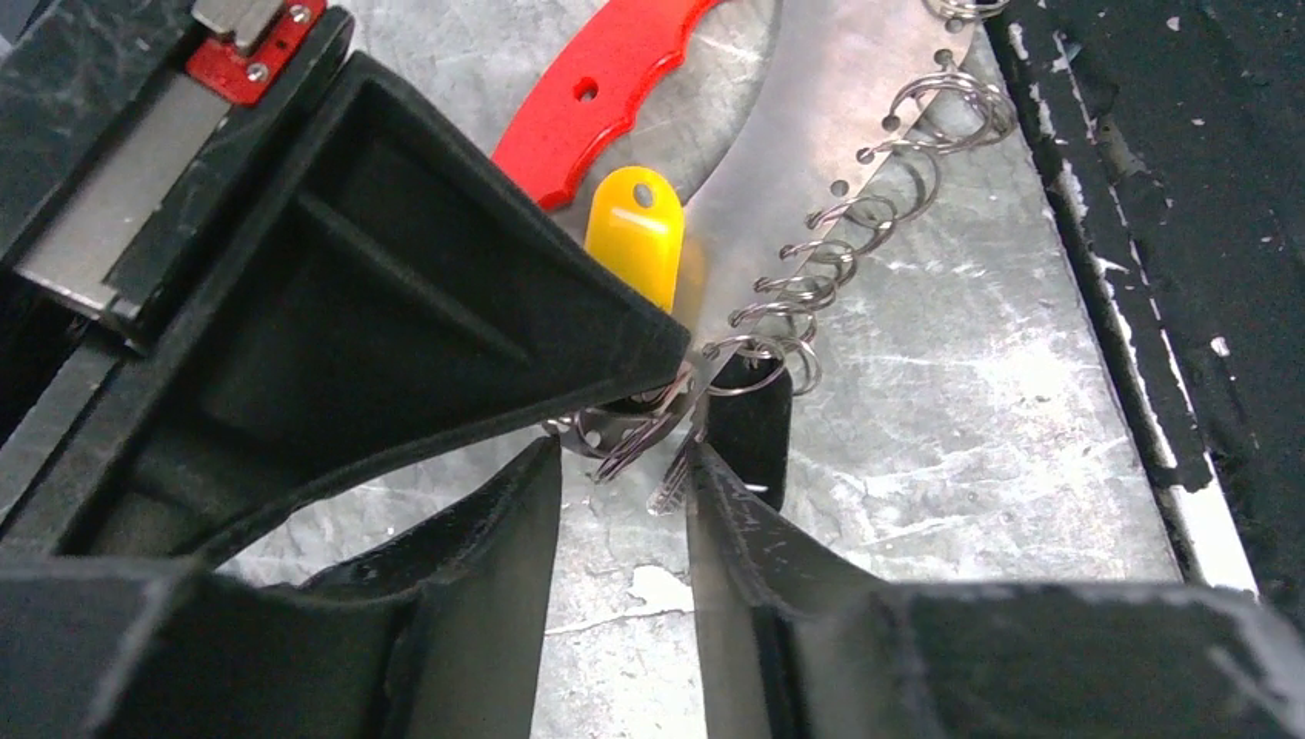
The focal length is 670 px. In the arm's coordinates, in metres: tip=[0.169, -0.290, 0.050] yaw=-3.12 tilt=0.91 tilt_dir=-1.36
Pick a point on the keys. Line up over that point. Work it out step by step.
Keys: at (671, 481)
Going straight down, the gripper lands at: (655, 438)
Gap right in the image ≈ 0.003 m
Gap up in the image ≈ -0.013 m
Image right, in the arm's axes = (cos(yaw), sin(yaw)) = (cos(-3.12), sin(-3.12)) = (-1.000, -0.022)
Image up, in the arm's axes = (-sin(yaw), cos(yaw)) = (0.022, -1.000)
Move = gap right · image right + gap up · image up = 0.003 · (-1.000, -0.022) + (-0.013) · (0.022, -1.000) = (-0.003, 0.013) m
Target = tip + move = (0.169, -0.290) + (-0.003, 0.013) = (0.166, -0.277) m
Distance to move = √((-0.003)² + 0.013²) = 0.013 m
Already lined up (within 0.02 m)? 0.013 < 0.02, so yes
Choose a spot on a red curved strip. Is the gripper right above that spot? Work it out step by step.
Red curved strip: at (614, 77)
Going straight down, the gripper lands at: (655, 438)
Gap right in the image ≈ -0.012 m
Gap up in the image ≈ 0.096 m
Image right, in the arm's axes = (cos(yaw), sin(yaw)) = (cos(-3.12), sin(-3.12)) = (-1.000, -0.022)
Image up, in the arm's axes = (-sin(yaw), cos(yaw)) = (0.022, -1.000)
Move = gap right · image right + gap up · image up = -0.012 · (-1.000, -0.022) + 0.096 · (0.022, -1.000) = (0.014, -0.096) m
Target = tip + move = (0.169, -0.290) + (0.014, -0.096) = (0.183, -0.386) m
Distance to move = √(0.014² + (-0.096)²) = 0.097 m
Lined up (within 0.02 m)? 0.097 ≥ 0.02, so no
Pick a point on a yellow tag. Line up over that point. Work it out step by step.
Yellow tag: at (636, 231)
Going straight down, the gripper lands at: (655, 438)
Gap right in the image ≈ 0.003 m
Gap up in the image ≈ 0.048 m
Image right, in the arm's axes = (cos(yaw), sin(yaw)) = (cos(-3.12), sin(-3.12)) = (-1.000, -0.022)
Image up, in the arm's axes = (-sin(yaw), cos(yaw)) = (0.022, -1.000)
Move = gap right · image right + gap up · image up = 0.003 · (-1.000, -0.022) + 0.048 · (0.022, -1.000) = (-0.002, -0.048) m
Target = tip + move = (0.169, -0.290) + (-0.002, -0.048) = (0.167, -0.338) m
Distance to move = √((-0.002)² + (-0.048)²) = 0.048 m
Already lined up (within 0.02 m)? 0.048 ≥ 0.02, so no
